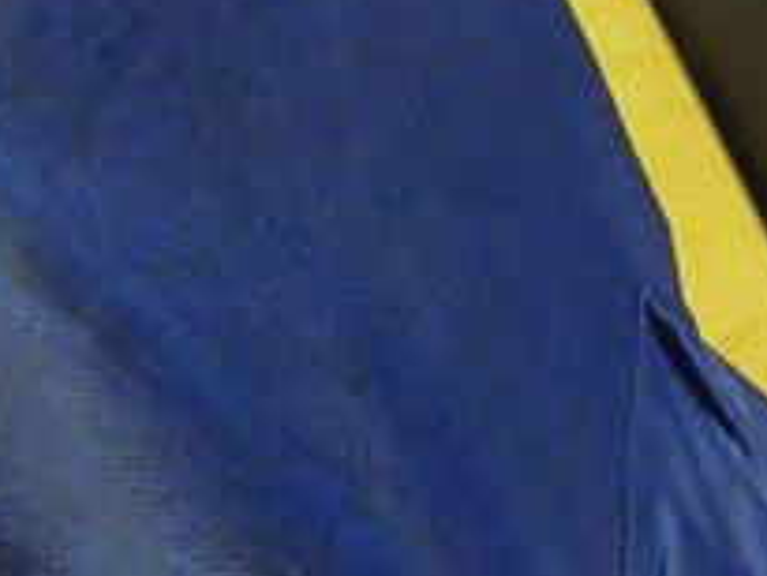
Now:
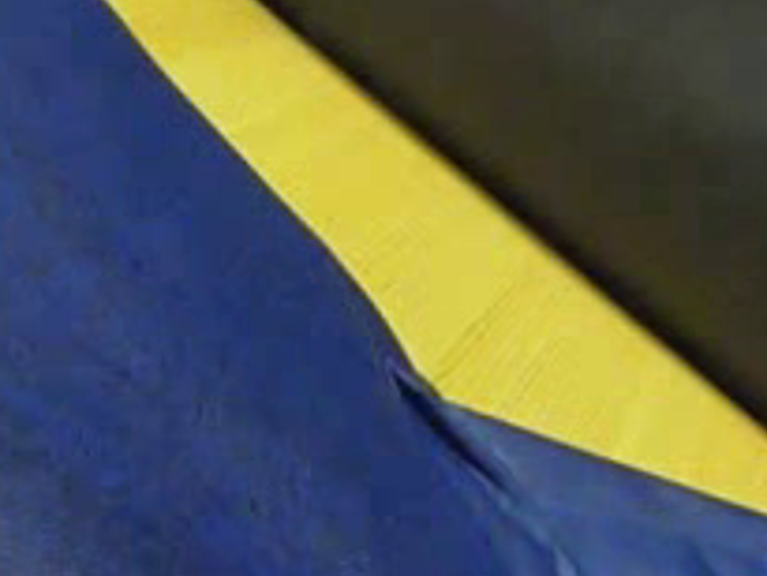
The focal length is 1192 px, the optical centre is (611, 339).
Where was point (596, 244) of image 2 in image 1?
out of view
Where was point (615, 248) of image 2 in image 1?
out of view
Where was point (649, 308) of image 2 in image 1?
out of view
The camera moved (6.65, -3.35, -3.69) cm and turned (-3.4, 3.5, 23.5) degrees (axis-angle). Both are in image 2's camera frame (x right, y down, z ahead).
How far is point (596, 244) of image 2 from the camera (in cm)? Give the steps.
In image 1: out of view, so can't triangulate
Depth ≈ 61.5 cm
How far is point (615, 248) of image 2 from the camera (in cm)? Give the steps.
In image 1: out of view, so can't triangulate
Depth ≈ 61.4 cm
